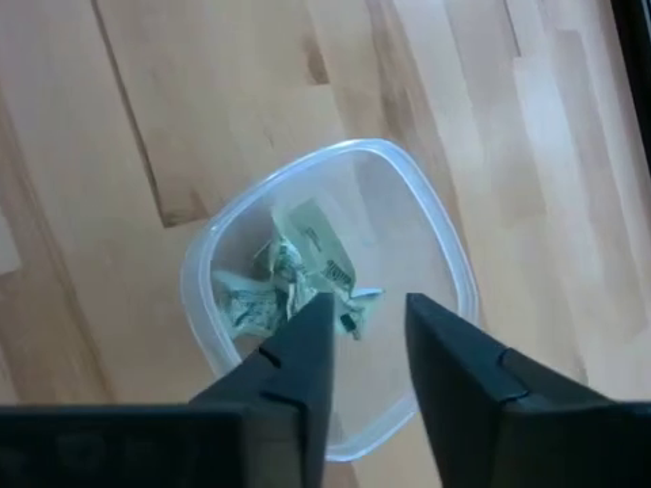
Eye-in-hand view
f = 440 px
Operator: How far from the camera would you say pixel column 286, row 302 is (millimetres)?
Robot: 170 mm
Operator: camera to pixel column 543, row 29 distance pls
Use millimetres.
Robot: 281 mm
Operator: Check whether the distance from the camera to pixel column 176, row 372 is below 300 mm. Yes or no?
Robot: yes
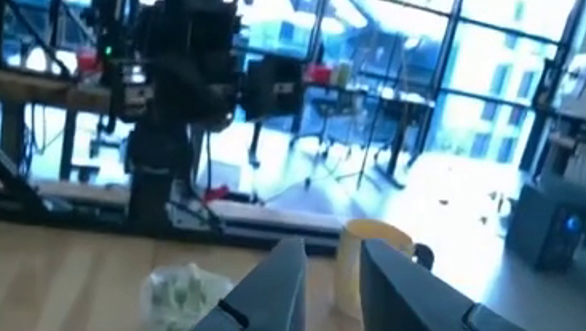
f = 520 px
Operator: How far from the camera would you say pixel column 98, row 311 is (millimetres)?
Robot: 518 mm
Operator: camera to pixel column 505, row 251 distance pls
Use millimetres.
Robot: 3477 mm
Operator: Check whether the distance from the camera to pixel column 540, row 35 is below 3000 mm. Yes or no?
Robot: no
